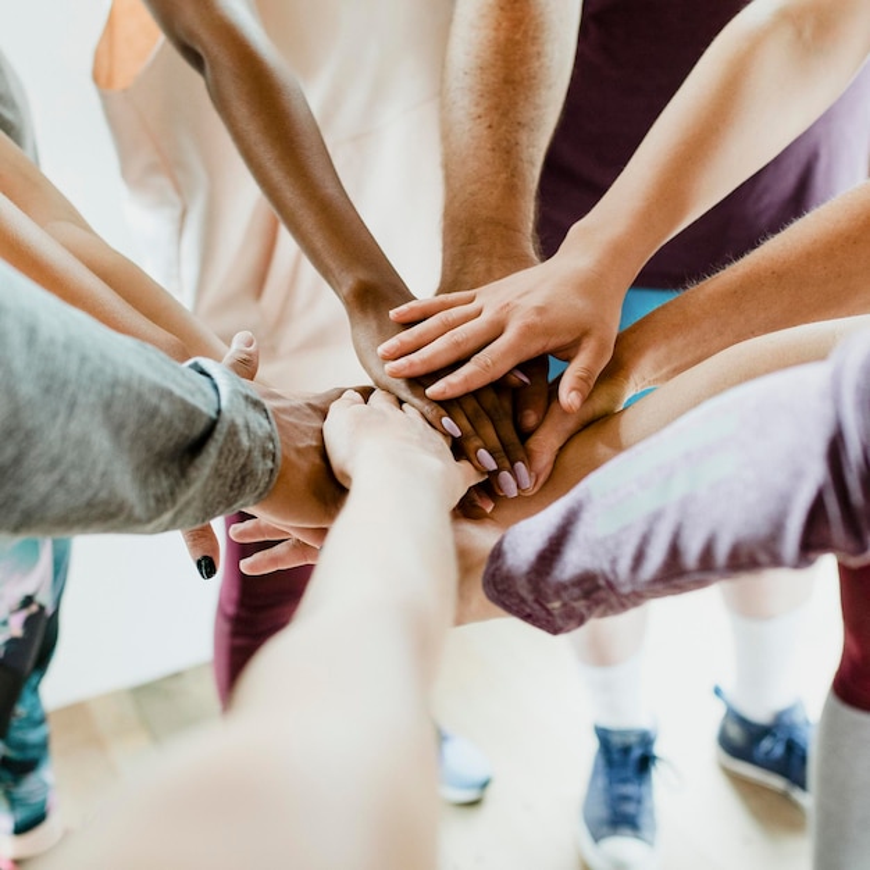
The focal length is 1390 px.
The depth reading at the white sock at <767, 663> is 2.18 m.
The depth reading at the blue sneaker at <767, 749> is 2.19 m.
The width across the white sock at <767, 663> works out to 0.11 m.
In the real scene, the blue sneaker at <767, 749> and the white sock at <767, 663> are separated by 0.14 m, point to point.
